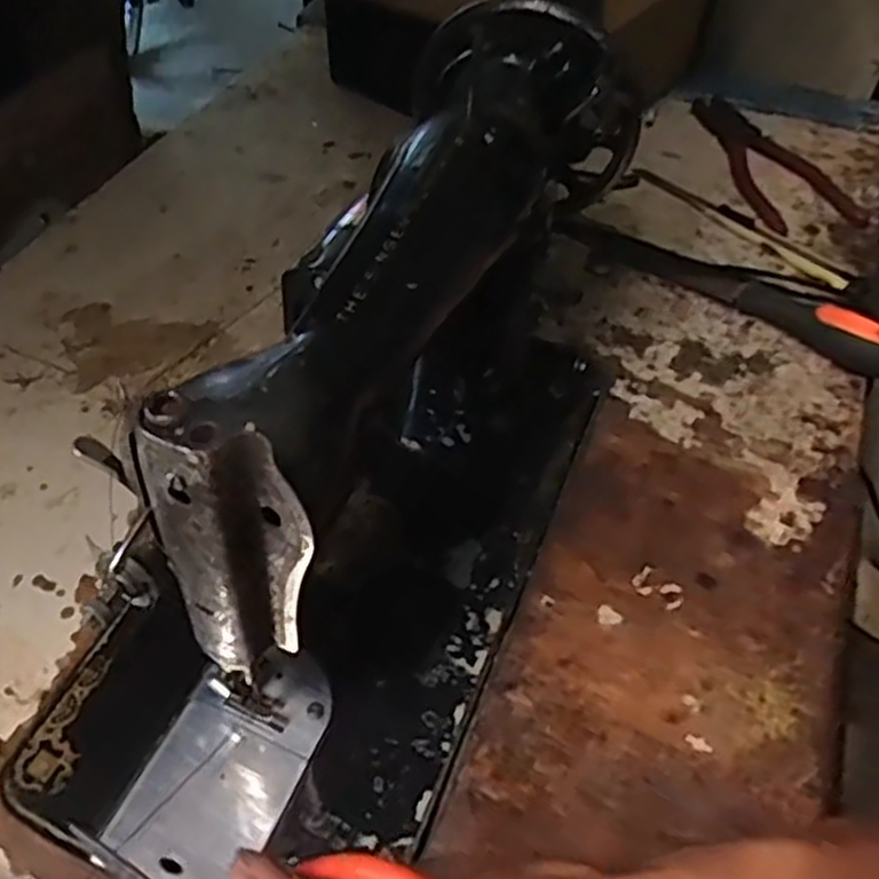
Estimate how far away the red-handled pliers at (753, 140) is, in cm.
73.6
